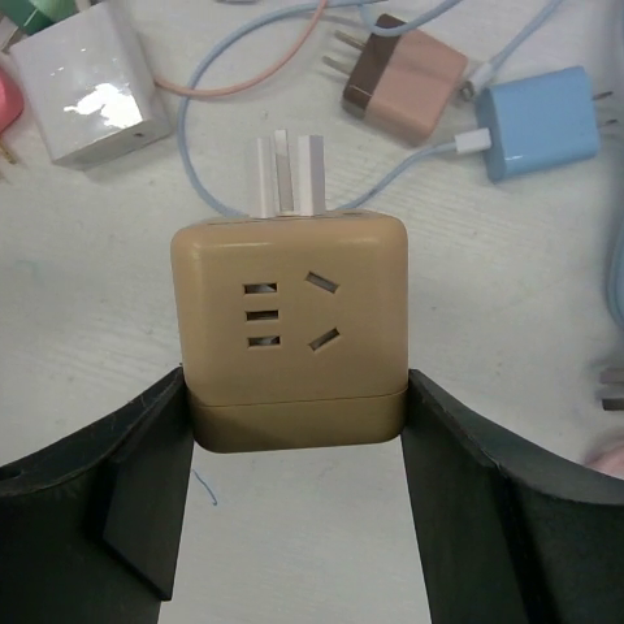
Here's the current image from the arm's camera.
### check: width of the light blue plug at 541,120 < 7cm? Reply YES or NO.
YES

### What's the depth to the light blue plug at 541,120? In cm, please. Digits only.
22.3

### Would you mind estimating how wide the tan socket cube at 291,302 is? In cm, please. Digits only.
5.3

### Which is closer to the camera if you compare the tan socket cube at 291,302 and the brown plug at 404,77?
tan socket cube

